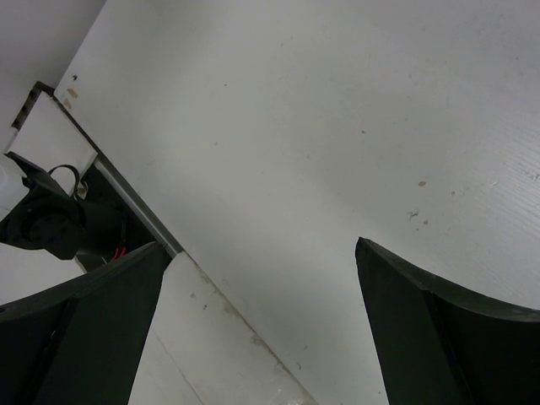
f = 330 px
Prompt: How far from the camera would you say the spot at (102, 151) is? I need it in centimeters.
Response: Approximately 46 centimeters

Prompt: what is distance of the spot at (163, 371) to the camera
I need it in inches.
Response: Approximately 14 inches

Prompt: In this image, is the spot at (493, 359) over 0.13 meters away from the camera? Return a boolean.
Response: False

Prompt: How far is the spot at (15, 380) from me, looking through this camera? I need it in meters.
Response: Approximately 0.06 meters

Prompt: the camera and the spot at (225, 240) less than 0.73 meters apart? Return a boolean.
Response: True

